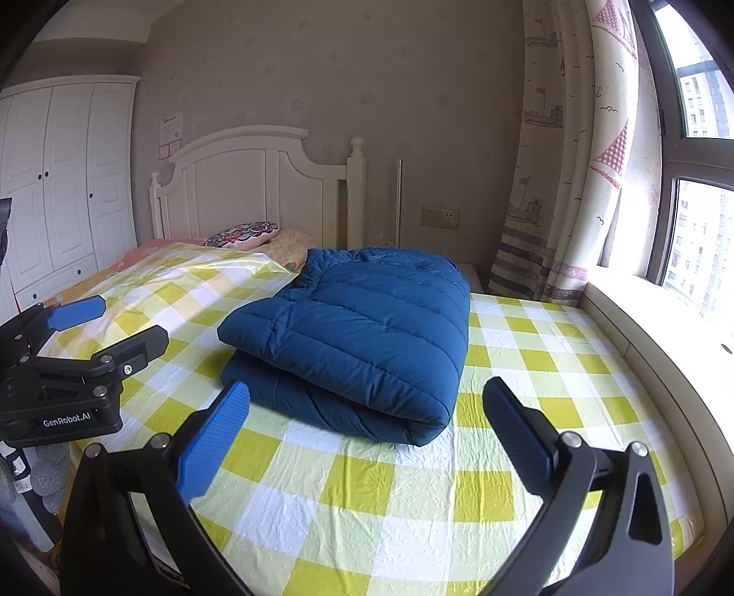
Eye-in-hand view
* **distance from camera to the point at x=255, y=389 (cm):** 28.0
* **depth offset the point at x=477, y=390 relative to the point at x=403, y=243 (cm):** -96.5
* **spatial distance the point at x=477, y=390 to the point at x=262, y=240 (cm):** 105.0
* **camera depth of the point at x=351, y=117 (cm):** 108.8
